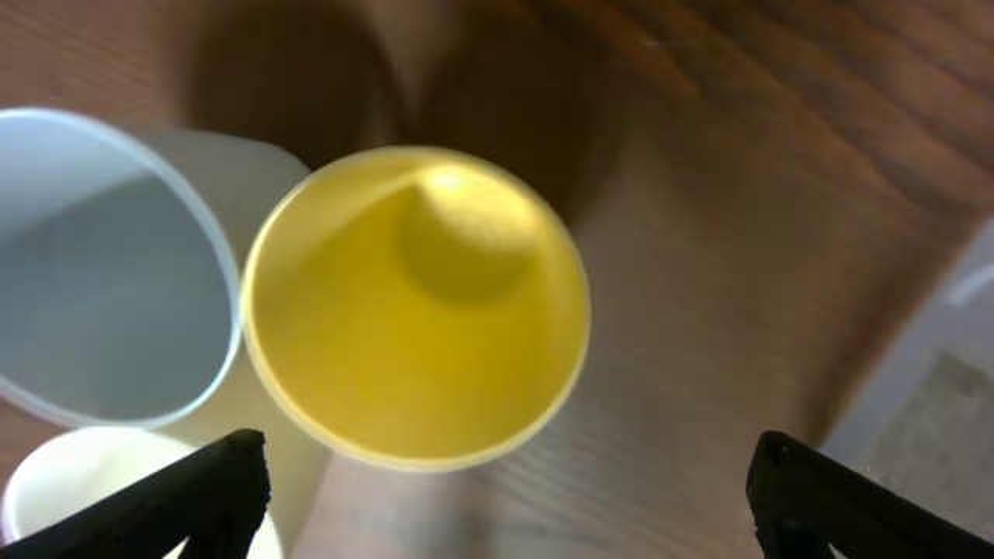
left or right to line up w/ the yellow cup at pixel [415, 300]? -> left
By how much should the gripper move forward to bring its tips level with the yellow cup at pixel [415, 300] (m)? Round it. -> 0.10 m
